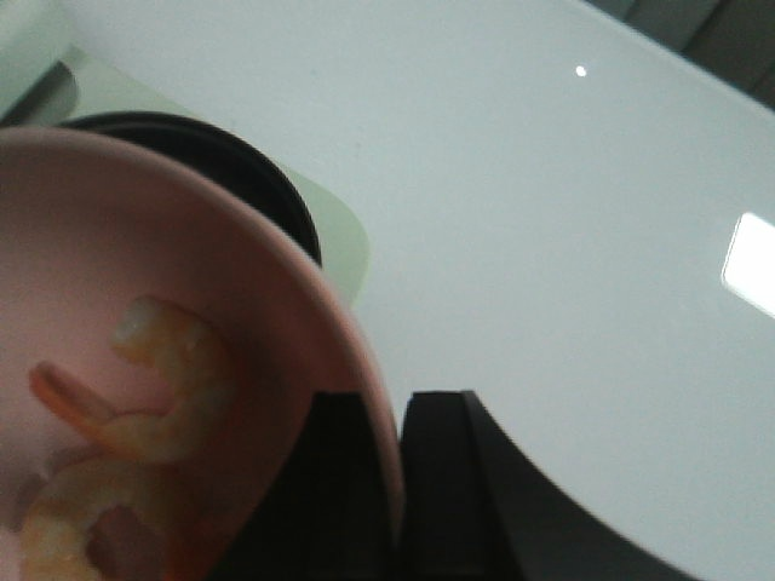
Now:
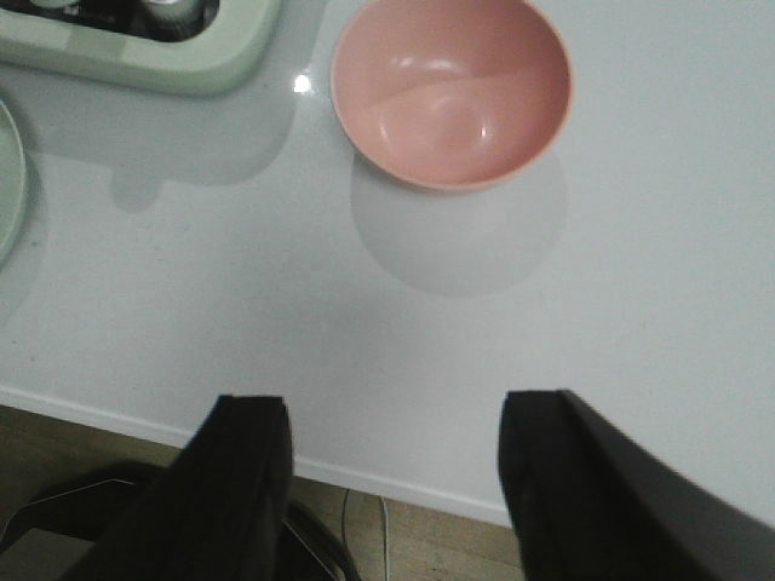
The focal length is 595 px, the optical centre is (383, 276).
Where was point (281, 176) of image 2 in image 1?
out of view
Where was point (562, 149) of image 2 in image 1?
out of view
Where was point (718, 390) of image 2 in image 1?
out of view
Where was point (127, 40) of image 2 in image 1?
out of view
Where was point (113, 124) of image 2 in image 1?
out of view
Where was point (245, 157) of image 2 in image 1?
out of view
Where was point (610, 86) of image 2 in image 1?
out of view
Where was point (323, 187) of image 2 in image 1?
out of view
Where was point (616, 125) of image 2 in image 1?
out of view
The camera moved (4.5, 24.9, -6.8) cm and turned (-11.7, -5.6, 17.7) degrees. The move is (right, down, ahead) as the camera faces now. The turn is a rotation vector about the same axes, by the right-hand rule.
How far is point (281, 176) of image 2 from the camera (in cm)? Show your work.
Match in image 1: out of view, so can't triangulate
Estimated depth ≈ 37.8 cm
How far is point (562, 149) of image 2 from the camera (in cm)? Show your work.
Match in image 1: out of view, so can't triangulate
Estimated depth ≈ 38.7 cm
